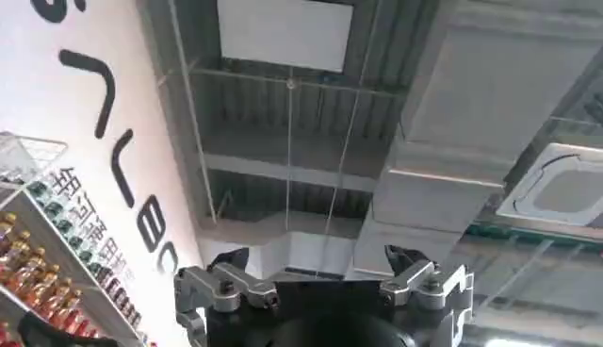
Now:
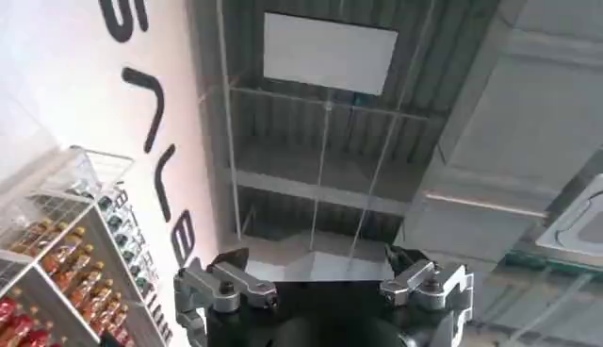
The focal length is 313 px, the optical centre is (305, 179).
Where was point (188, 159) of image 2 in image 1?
[150, 144]
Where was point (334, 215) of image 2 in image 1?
[308, 195]
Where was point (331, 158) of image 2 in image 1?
[300, 139]
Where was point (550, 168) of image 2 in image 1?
[508, 139]
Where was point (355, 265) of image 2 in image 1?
[331, 242]
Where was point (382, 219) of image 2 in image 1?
[353, 196]
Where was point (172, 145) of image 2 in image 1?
[129, 130]
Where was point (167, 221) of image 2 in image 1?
[130, 206]
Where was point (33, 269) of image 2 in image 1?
out of view
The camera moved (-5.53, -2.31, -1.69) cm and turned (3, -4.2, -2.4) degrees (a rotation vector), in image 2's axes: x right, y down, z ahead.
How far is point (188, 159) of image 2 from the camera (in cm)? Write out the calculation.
In image 1: (150, 144)
Lens distortion: small
With the camera's turn undone = (150, 144) rotated by (-3, 4.2, 2.4) degrees = (179, 156)
Disparity in x = 179 − 188 = -9 px, too small to triangulate
Estimated depth ≈ 190.6 cm
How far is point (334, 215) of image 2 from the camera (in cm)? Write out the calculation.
In image 1: (308, 195)
Lens distortion: small
With the camera's turn undone = (308, 195) rotated by (-3, 4.2, 2.4) degrees = (330, 212)
Disparity in x = 330 − 334 = -4 px, too small to triangulate
Estimated depth ≈ 305.2 cm
